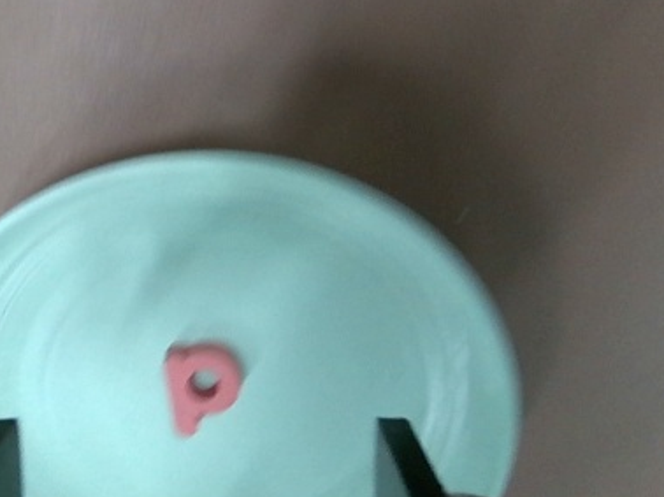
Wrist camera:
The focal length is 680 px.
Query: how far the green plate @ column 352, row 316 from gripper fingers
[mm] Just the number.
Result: 78
